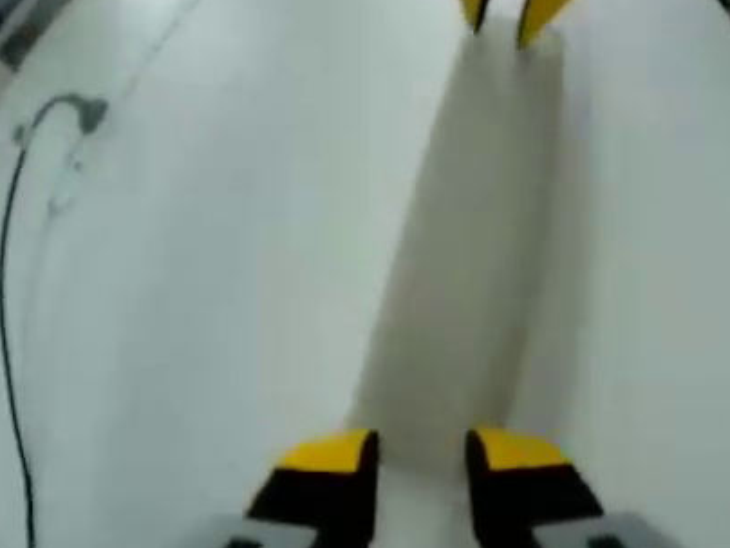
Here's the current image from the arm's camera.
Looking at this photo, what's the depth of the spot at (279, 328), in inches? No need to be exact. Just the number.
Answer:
7
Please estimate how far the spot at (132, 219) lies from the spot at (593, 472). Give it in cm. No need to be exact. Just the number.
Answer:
30
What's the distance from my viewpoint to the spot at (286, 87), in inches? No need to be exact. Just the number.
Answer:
9
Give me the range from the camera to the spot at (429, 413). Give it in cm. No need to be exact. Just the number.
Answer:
12
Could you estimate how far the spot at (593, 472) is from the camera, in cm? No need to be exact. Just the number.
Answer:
13
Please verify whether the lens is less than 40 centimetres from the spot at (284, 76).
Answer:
Yes.
